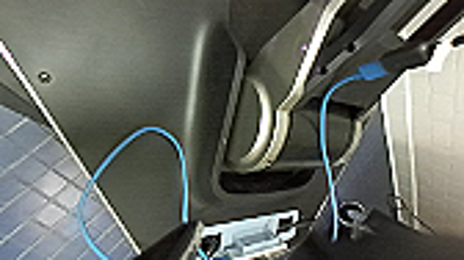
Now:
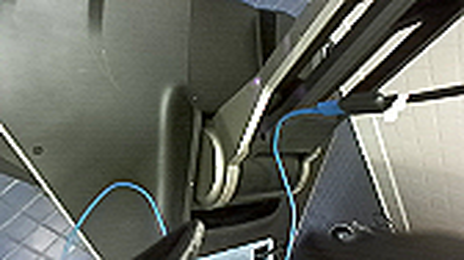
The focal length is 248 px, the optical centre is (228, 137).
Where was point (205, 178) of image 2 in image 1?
[242, 135]
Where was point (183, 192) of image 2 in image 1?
[215, 150]
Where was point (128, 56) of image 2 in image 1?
out of view
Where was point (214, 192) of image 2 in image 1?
[253, 154]
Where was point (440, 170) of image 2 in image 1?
out of view
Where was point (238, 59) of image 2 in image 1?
[286, 1]
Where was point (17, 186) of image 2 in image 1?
[26, 126]
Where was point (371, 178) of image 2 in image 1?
[388, 159]
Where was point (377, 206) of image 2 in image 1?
[389, 188]
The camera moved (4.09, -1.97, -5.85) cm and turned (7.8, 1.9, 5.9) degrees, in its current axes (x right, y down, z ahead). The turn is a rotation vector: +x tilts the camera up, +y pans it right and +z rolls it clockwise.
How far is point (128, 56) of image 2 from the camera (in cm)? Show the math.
Same point in image 1: out of view, so can't triangulate
Depth ≈ 33.1 cm
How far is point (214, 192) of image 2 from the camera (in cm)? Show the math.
Same point in image 1: (253, 154)
Lens distortion: small
Without the rotation = (253, 154) rotated by (-7.8, -1.9, -5.9) degrees = (248, 186)
Disparity in x = 248 - 214 = 34 px
Pixels from centre = 248 - 228 = 20 px
Depth = (focal length · move right - pixels from centre · move ahead) / disparity = (248 · 4.09 - 20 · (-5.85)) / 34 = (1014.32 - (-117)) / 34 = 1131.32 / 34 = 33.3 cm
